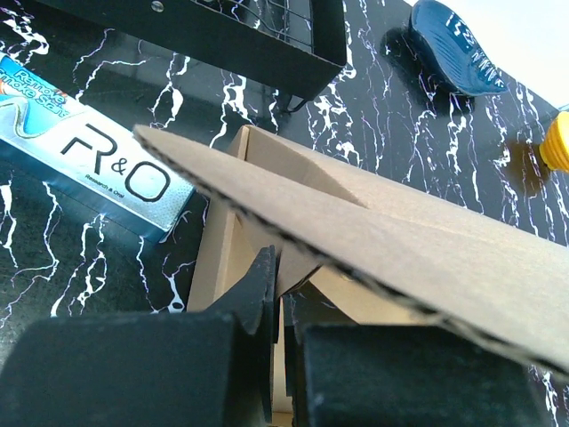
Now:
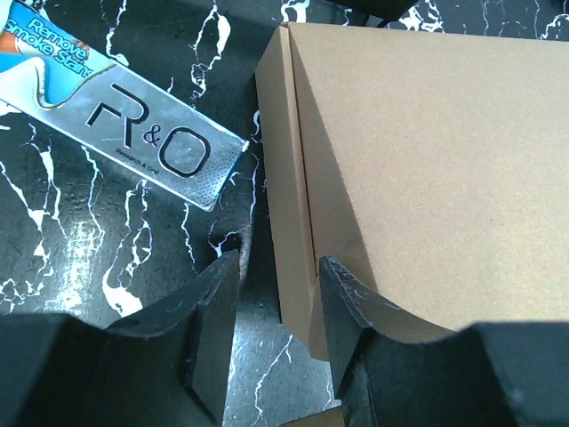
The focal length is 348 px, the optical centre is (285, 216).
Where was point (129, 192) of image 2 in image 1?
[86, 225]
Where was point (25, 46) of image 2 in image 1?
[10, 89]
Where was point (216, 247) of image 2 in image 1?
[169, 278]
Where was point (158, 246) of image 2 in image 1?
[112, 276]
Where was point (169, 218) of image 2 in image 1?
[124, 249]
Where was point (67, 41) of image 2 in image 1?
[48, 89]
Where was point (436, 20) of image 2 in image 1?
[340, 106]
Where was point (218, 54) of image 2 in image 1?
[172, 117]
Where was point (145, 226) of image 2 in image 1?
[100, 256]
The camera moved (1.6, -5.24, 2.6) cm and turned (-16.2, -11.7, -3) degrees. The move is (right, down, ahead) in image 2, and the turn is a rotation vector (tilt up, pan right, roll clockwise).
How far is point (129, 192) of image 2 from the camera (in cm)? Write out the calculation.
Match in image 1: (86, 225)
Lens distortion: small
With the camera's turn undone = (86, 225) rotated by (16.2, 11.7, 3) degrees = (169, 120)
Shift in y = 120 - 192 = -72 px
Pixels from centre = 120 - 216 = -96 px
Depth = (focal length * move down - pixels from centre * move ahead) / shift = (348 * (-5.24) - (-96) * 2.6) / (-72) = (-1823.52 - (-249.6)) / (-72) = -1573.92 / (-72) = 21.9 cm
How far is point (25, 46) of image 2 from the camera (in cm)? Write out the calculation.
Match in image 1: (10, 89)
Lens distortion: small
With the camera's turn undone = (10, 89) rotated by (16.2, 11.7, 3) degrees = (89, -25)
Shift in y = -25 - 46 = -71 px
Pixels from centre = -25 - 216 = -241 px
Depth = (focal length * move down - pixels from centre * move ahead) / shift = (348 * (-5.24) - (-241) * 2.6) / (-71) = (-1823.52 - (-626.6)) / (-71) = -1196.92 / (-71) = 16.9 cm
